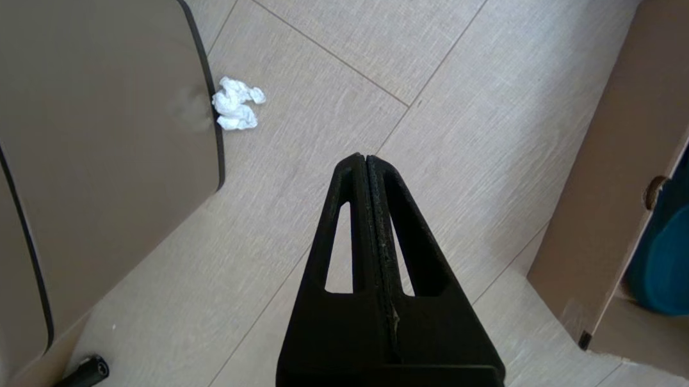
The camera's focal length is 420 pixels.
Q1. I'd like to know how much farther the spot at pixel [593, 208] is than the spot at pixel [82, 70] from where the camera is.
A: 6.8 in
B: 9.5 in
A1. A

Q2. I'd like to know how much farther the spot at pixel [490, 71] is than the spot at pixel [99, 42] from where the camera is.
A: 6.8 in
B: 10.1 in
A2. A

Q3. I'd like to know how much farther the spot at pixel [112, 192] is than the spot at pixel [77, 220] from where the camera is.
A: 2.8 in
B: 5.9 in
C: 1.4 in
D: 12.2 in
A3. C

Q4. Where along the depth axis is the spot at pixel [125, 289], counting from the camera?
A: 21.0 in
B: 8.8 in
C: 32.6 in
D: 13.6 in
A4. A

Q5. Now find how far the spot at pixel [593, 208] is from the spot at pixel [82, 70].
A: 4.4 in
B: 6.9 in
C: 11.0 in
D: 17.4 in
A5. D

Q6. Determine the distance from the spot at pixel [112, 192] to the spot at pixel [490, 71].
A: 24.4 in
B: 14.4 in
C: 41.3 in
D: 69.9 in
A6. B

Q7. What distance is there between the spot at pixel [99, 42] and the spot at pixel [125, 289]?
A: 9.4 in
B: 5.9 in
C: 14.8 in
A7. C

